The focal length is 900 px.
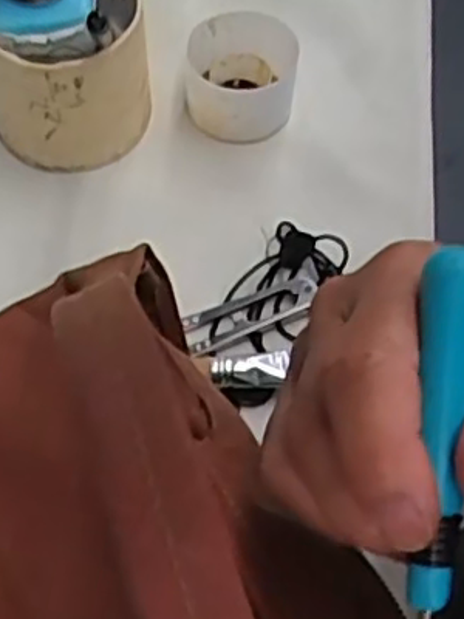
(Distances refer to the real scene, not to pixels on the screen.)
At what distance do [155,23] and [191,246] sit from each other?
137mm

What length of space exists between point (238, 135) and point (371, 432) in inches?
13.15

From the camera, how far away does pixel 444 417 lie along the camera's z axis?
192mm

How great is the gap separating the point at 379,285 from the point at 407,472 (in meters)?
0.046

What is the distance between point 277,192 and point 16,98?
0.142 m

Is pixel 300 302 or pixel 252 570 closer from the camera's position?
pixel 252 570

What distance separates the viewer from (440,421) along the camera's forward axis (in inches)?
7.57

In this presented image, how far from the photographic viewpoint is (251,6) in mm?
495

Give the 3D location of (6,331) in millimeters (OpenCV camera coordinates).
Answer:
(-92, 9, 361)

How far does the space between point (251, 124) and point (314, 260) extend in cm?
8.8

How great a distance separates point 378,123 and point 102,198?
6.42 inches

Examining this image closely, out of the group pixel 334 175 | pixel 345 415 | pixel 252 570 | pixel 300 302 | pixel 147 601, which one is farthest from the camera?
pixel 334 175

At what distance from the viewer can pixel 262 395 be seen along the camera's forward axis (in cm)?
42.0

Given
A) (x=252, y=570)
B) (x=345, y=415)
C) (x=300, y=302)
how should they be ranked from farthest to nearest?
(x=300, y=302) > (x=252, y=570) > (x=345, y=415)

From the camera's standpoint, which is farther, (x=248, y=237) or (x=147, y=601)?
(x=248, y=237)

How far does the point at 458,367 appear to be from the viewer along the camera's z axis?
193 millimetres

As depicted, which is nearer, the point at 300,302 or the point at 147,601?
the point at 147,601

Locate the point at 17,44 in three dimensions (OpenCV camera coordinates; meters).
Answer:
(-0.104, -0.129, 0.435)

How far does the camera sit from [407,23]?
0.548 meters

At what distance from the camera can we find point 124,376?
0.504 ft

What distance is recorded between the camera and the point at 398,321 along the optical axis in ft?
0.646

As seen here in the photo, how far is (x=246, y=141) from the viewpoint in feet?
1.635

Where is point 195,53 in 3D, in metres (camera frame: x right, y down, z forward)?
(-0.021, -0.143, 0.509)
